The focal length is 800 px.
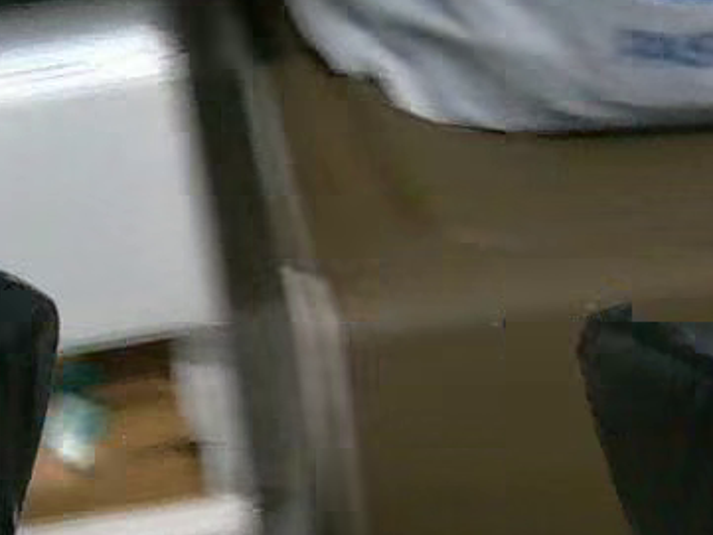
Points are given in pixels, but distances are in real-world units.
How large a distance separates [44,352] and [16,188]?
0.280 m

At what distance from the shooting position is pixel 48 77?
1.055 ft

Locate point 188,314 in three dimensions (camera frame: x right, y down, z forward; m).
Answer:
(-0.087, 0.025, 0.409)

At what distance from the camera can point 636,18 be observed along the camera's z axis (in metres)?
0.321

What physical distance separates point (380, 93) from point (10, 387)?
0.330 m

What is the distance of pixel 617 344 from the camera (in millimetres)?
97

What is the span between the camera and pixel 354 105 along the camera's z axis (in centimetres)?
38.1

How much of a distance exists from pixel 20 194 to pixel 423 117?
0.612ft

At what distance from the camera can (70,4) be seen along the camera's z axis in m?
0.319

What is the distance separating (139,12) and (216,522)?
0.332 m

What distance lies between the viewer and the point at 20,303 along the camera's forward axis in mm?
85

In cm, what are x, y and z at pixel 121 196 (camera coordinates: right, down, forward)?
(-10.7, -3.2, 35.8)

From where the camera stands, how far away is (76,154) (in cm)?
34.0

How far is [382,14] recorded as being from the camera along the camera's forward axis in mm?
356

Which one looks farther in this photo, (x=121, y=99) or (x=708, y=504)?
(x=121, y=99)

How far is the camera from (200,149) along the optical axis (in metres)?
0.352

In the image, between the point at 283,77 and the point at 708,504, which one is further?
the point at 283,77

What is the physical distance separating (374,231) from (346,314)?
0.158ft

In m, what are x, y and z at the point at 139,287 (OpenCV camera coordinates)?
(-0.108, 0.010, 0.391)

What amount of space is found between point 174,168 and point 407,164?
4.03 inches

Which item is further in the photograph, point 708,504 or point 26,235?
point 26,235
